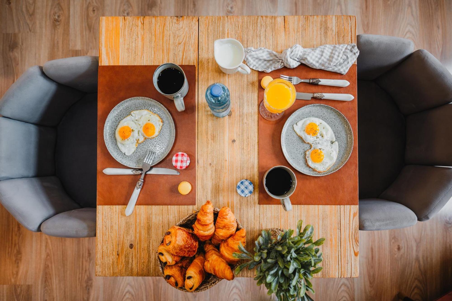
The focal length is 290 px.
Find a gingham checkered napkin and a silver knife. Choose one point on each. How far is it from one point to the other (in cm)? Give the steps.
Gingham checkered napkin: pixel (303, 56), depth ~ 86.4 cm
Silver knife: pixel (139, 171), depth ~ 87.0 cm
Gap across the image ~ 60.8 cm
Depth gap = 87.0 - 86.4 = 0.6 cm
Straight-line distance = sqrt(gap across the image**2 + depth gap**2) = sqrt(60.8**2 + 0.6**2) = 60.8 cm
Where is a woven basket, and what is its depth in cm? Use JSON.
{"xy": [208, 277], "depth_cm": 81.6}
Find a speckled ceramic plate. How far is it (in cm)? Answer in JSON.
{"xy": [300, 146], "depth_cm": 87.4}
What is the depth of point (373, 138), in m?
1.13
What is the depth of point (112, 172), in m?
0.86
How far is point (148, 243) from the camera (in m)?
0.89
